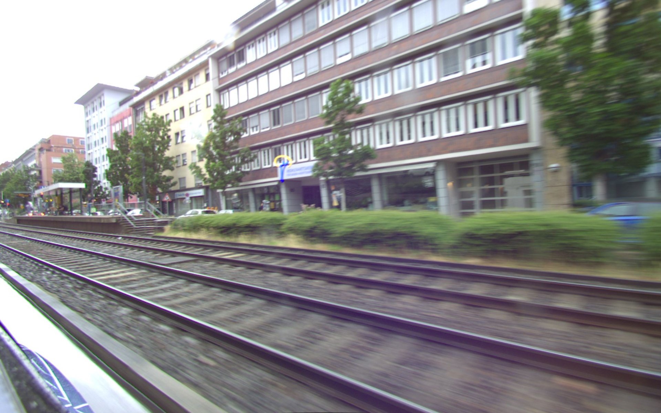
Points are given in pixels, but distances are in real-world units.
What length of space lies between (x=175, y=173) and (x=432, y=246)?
131ft

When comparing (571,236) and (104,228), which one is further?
(104,228)

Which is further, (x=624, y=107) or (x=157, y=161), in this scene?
(x=157, y=161)

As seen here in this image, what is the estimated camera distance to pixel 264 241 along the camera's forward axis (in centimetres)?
1245

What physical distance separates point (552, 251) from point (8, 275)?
1140 centimetres

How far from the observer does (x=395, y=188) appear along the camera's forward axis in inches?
1136

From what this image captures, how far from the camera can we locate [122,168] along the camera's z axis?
41.6 meters

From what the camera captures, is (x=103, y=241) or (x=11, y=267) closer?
(x=11, y=267)

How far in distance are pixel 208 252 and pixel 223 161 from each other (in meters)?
18.6

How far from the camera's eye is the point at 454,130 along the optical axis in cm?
1961

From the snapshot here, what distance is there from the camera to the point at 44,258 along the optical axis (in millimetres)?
11521

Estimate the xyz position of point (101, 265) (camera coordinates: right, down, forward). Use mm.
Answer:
(-6521, 1697, 10009)

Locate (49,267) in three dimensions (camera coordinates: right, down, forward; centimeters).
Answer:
(-737, 161, 917)

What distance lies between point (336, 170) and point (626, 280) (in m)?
19.4

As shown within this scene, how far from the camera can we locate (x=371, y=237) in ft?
31.7

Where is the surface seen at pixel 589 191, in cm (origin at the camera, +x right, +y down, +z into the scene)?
(1209, -61, 1573)

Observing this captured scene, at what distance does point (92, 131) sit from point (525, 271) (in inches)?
2837

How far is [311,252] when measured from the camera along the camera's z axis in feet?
33.3

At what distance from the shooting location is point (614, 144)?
43.7 ft

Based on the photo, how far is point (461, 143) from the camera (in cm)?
1926

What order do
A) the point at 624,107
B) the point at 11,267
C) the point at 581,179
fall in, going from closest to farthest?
1. the point at 11,267
2. the point at 624,107
3. the point at 581,179

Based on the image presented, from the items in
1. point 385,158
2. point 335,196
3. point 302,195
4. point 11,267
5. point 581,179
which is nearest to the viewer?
point 11,267

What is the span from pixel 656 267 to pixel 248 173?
27.5 meters
